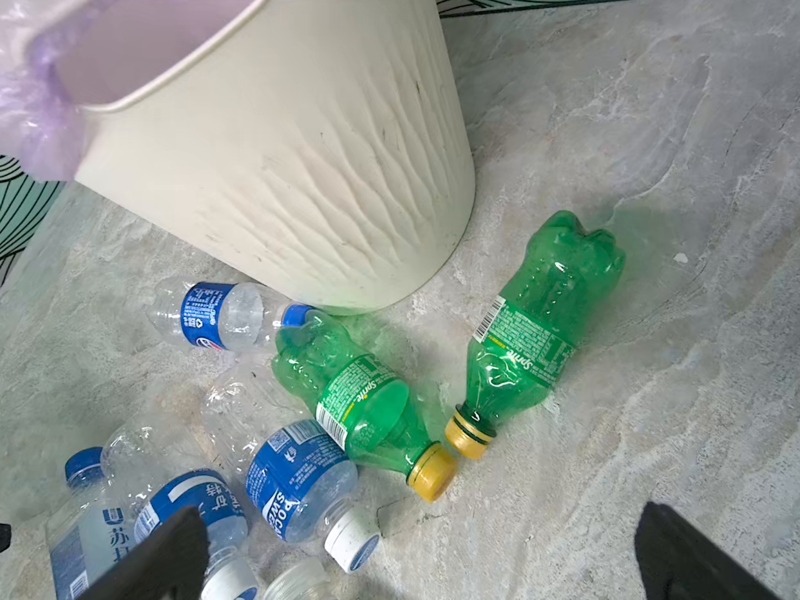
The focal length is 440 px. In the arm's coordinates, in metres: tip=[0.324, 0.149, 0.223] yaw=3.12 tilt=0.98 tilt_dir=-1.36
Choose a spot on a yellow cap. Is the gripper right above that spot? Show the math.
Yellow cap: pixel (433, 472)
Going straight down, the gripper lands at: (524, 523)
Offset right in the image: about -0.047 m
Offset up in the image: about 0.026 m
Image right, in the arm's axes = (cos(yaw), sin(yaw)) = (cos(3.12), sin(3.12)) = (-1.000, 0.022)
Image up, in the arm's axes = (-sin(yaw), cos(yaw)) = (-0.022, -1.000)
Move = offset right * image right + offset up * image up = -0.047 * (-1.000, 0.022) + 0.026 * (-0.022, -1.000) = (0.046, -0.027) m
New position = tip + move = (0.324, 0.149) + (0.046, -0.027) = (0.370, 0.122) m
Distance to move = sqrt(0.046^2 + (-0.027)^2) = 0.053 m
Lined up (within 0.02 m)? 0.053 >= 0.02, so no
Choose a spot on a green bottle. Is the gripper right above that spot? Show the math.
Green bottle: pixel (533, 327)
Going straight down, the gripper lands at: (524, 523)
Offset right in the image: about 0.023 m
Offset up in the image: about 0.100 m
Image right, in the arm's axes = (cos(yaw), sin(yaw)) = (cos(3.12), sin(3.12)) = (-1.000, 0.022)
Image up, in the arm's axes = (-sin(yaw), cos(yaw)) = (-0.022, -1.000)
Move = offset right * image right + offset up * image up = 0.023 * (-1.000, 0.022) + 0.100 * (-0.022, -1.000) = (-0.025, -0.099) m
New position = tip + move = (0.324, 0.149) + (-0.025, -0.099) = (0.299, 0.050) m
Distance to move = sqrt((-0.025)^2 + (-0.099)^2) = 0.102 m
Lined up (within 0.02 m)? 0.102 >= 0.02, so no
